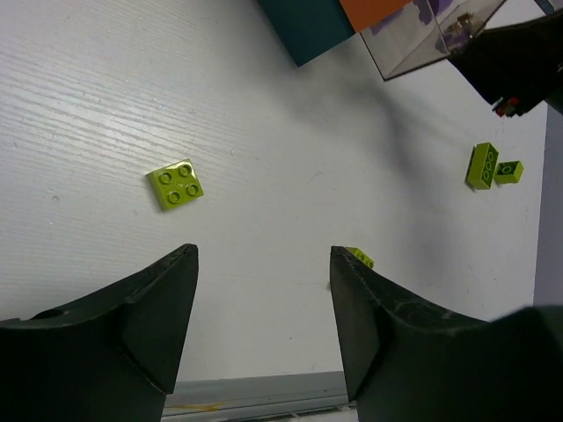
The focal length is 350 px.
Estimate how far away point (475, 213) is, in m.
0.531
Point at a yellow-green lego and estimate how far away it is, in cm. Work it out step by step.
Position in the image: (174, 182)
Edge pixels: (154, 193), (196, 175)
Size in the image = sqrt((196 - 154)^2 + (193 - 175)^2) = 46 px
True size: about 3.4 cm
Depth = focal length * true size / size in the image = 350 * 3.4 / 46 = 25.9 cm
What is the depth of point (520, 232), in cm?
61.2
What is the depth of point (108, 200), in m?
0.258
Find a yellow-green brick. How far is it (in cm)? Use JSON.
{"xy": [508, 171], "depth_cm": 54.8}
